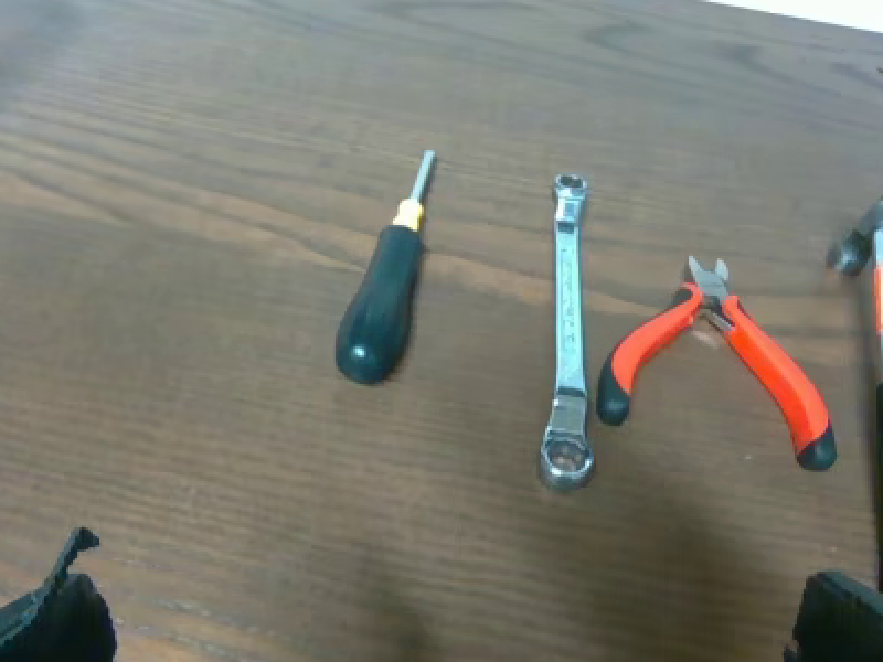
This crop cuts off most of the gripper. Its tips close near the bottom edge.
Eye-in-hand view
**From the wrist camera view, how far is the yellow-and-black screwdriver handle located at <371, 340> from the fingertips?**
The fingertips are 16.9 centimeters from the yellow-and-black screwdriver handle located at <371, 340>.

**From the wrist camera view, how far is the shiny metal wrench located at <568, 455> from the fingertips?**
The fingertips are 15.6 centimeters from the shiny metal wrench located at <568, 455>.

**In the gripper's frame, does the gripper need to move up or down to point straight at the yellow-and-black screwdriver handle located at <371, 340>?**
In the tool frame, the vertical direction toward the yellow-and-black screwdriver handle located at <371, 340> is down.

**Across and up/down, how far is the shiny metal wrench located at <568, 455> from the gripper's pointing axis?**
To center the shiny metal wrench located at <568, 455> on the tool axis, the gripper moves 4.1 centimeters to the right and 5.7 centimeters down.

